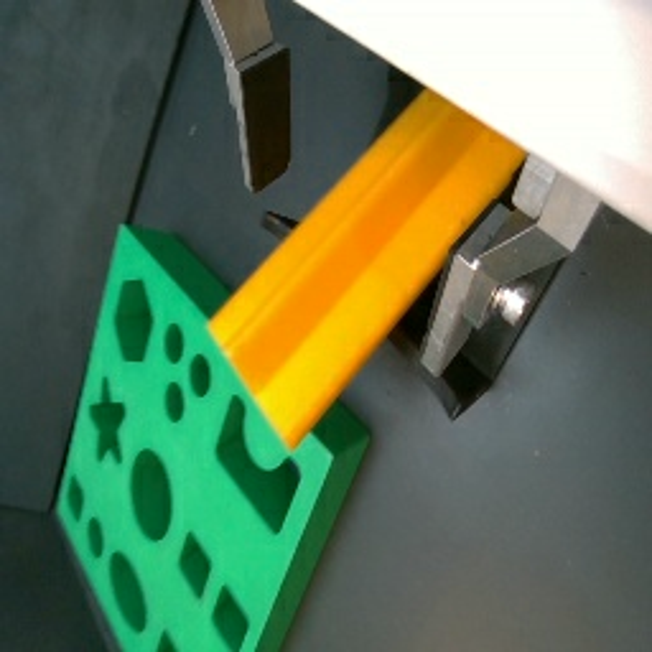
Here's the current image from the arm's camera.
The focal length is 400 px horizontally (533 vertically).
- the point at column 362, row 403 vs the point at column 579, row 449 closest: the point at column 579, row 449
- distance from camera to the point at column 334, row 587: 27 cm
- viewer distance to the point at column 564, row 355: 20 cm
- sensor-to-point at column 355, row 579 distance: 26 cm
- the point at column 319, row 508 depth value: 23 cm
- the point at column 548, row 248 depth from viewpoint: 10 cm
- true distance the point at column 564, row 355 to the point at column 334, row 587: 18 cm
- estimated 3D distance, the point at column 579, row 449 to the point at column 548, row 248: 14 cm
